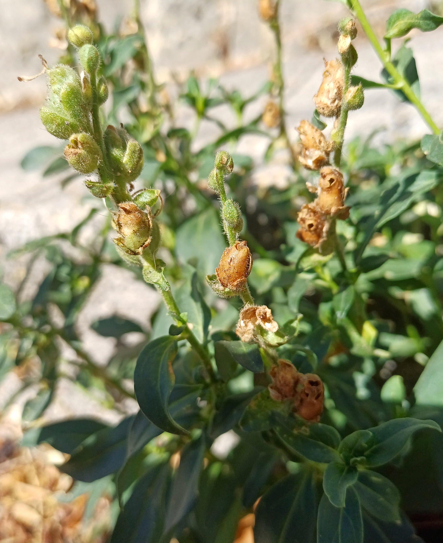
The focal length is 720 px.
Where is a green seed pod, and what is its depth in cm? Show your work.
Position in the image: (124, 153)
Endpoints: (111, 126), (134, 179)
Size in the image = √((134 − 111)² + (179 − 126)²) = 58 px
Actual size ≈ 1.4 cm
Distance = focal length × actual size / size in the image = 720 × 1.4 / 58 = 17.4 cm
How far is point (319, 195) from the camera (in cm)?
19.4
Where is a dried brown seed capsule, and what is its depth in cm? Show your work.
Position in the image: (330, 89)
Endpoints: (326, 116), (336, 58)
Size in the image = √((336 − 326)² + (116 − 58)²) = 59 px
Actual size ≈ 1.5 cm
Distance = focal length × actual size / size in the image = 720 × 1.5 / 59 = 18.3 cm
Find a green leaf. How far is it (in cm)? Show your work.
Position in the image: (185, 483)
Endpoints: (167, 532), (201, 434)
Size in the image = √((201 − 167)² + (532 − 434)²) = 104 px
Actual size ≈ 2.8 cm
Distance = focal length × actual size / size in the image = 720 × 2.8 / 104 = 19.4 cm
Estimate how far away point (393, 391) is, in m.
0.206
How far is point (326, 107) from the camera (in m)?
0.189
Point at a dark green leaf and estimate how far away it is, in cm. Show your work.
Position in the image: (157, 382)
Endpoints: (154, 340), (163, 430)
Size in the image = √((163 − 154)² + (430 − 340)²) = 90 px
Actual size ≈ 2.3 cm
Distance = focal length × actual size / size in the image = 720 × 2.3 / 90 = 18.4 cm
